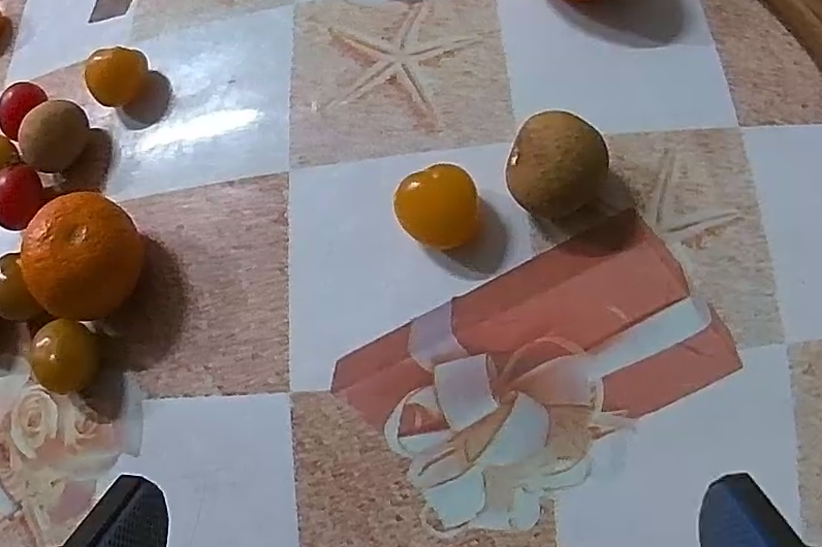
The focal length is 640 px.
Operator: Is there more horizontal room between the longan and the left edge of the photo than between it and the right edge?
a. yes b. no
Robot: a
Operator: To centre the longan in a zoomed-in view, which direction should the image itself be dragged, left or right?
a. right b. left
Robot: b
